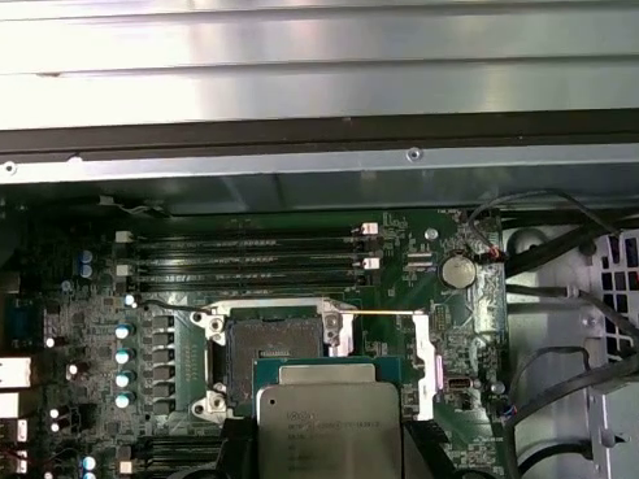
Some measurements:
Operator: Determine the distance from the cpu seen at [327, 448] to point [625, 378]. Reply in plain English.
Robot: The distance from the cpu seen at [327, 448] to point [625, 378] is 17 cm.
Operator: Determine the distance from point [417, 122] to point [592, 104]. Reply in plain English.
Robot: The distance from point [417, 122] to point [592, 104] is 23 cm.
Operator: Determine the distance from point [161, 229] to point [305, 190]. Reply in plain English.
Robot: The distance from point [161, 229] to point [305, 190] is 11 cm.
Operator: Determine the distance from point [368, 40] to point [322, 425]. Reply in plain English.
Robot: The distance from point [368, 40] to point [322, 425] is 27 cm.
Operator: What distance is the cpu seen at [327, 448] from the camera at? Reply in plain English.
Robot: Relative to the camera, the cpu seen at [327, 448] sits at a depth of 15 cm.
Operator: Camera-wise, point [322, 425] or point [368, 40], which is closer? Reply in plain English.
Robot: The nearer to the camera, of point [322, 425] and point [368, 40], is point [322, 425].
